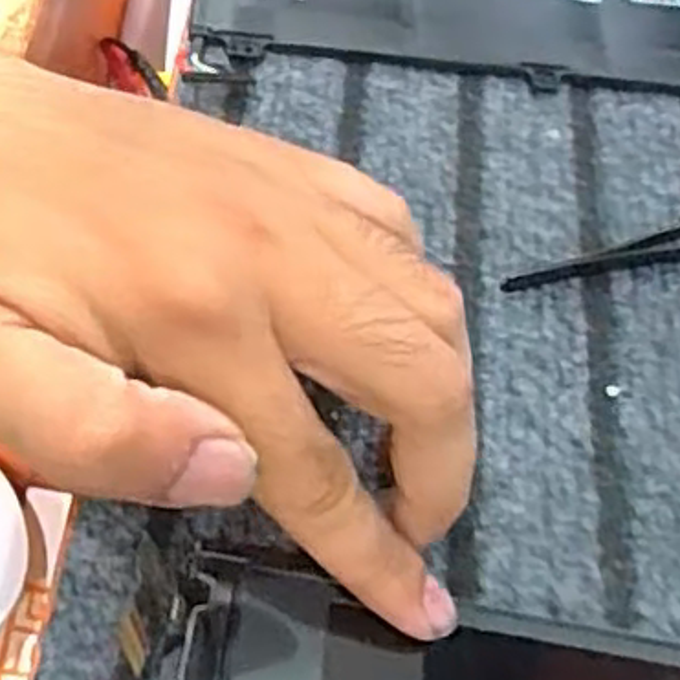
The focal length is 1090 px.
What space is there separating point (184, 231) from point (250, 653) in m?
0.094

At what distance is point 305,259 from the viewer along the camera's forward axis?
0.218m

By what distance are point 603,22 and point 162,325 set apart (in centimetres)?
22.5

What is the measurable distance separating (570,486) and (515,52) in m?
0.145

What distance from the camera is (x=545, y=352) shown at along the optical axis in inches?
11.86

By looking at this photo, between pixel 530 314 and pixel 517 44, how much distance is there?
100 mm

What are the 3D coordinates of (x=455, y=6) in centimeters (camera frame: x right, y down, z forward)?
(3.8, -11.0, 35.7)

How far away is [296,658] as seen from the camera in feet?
0.794

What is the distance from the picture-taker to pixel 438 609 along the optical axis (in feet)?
0.813

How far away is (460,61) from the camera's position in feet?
1.144

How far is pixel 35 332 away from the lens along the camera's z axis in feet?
0.648

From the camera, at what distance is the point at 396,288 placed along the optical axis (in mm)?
226

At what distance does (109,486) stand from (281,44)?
189mm

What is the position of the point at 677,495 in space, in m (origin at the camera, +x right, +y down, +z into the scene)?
(0.082, 0.037, 0.287)

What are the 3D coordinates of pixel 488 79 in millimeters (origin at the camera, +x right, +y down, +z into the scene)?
(47, -83, 347)

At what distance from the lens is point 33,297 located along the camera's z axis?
19.9 cm

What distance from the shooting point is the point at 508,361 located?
0.298 meters
